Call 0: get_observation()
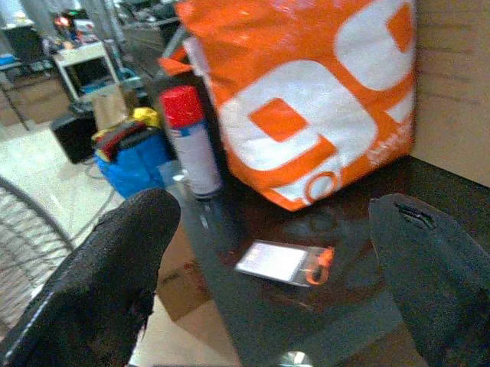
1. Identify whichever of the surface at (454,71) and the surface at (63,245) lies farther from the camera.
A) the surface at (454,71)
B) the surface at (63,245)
A
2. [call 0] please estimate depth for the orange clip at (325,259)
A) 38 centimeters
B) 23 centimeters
A
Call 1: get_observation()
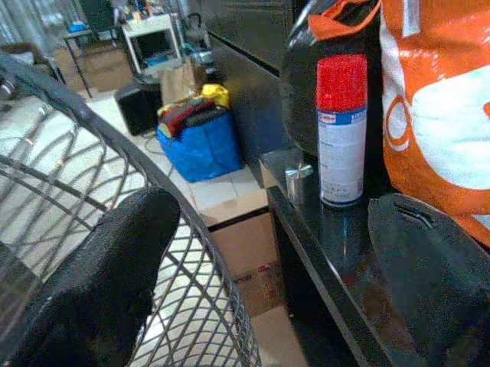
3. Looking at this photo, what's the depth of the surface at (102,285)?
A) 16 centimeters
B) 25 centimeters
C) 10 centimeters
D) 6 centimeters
D
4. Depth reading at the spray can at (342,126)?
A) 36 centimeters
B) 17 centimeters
A
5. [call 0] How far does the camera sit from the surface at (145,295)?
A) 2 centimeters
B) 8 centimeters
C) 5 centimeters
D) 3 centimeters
B
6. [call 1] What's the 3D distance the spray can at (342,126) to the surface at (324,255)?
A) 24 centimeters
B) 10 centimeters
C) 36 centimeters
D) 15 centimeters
D
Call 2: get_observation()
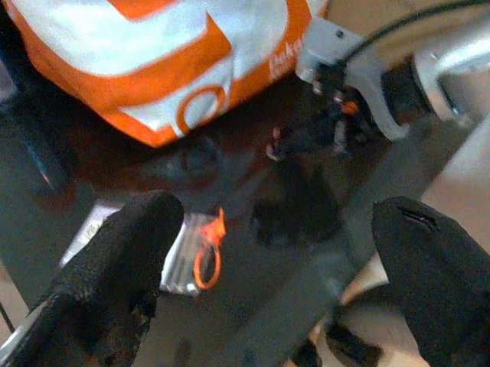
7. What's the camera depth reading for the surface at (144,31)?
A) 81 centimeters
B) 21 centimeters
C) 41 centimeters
B
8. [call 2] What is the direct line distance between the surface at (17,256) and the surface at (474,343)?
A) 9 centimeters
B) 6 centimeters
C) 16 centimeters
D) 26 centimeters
D
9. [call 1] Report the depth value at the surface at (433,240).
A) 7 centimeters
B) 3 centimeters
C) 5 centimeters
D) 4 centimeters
A
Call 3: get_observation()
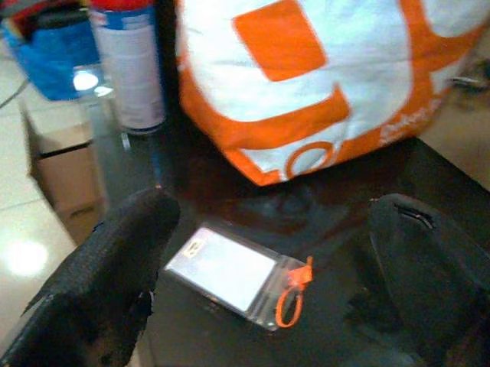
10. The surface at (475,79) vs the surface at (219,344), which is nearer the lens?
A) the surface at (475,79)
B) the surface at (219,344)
B
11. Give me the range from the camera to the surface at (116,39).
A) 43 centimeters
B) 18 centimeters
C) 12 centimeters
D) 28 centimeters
D
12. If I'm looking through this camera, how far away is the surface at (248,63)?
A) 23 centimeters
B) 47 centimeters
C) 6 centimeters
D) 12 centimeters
A
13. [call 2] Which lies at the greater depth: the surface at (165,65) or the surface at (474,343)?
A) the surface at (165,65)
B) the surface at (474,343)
A
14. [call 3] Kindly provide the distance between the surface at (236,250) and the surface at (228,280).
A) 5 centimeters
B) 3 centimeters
B
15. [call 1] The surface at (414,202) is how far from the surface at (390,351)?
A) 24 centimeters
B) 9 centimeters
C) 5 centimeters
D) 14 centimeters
A
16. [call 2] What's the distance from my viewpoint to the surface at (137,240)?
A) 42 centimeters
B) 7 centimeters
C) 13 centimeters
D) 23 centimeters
B
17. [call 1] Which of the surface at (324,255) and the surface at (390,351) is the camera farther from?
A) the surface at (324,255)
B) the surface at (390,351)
A
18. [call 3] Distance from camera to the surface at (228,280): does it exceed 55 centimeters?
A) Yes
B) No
B
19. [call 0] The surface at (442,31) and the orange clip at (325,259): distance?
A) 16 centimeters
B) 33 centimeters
B
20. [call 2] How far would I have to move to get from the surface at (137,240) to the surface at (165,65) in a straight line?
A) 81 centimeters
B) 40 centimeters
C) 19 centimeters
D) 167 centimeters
C
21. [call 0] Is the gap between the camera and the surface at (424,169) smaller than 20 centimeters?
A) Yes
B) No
B
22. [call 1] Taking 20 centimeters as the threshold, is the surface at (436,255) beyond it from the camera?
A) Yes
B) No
B
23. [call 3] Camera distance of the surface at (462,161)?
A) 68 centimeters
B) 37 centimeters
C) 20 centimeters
B
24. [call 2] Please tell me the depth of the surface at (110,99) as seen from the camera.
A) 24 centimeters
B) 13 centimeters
A
